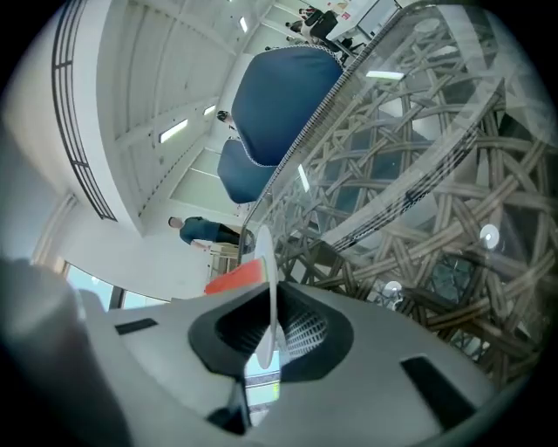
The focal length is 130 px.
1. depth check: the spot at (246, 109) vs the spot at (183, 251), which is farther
spot at (183, 251)
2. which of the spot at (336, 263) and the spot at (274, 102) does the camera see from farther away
spot at (274, 102)
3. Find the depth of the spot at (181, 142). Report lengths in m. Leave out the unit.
3.235
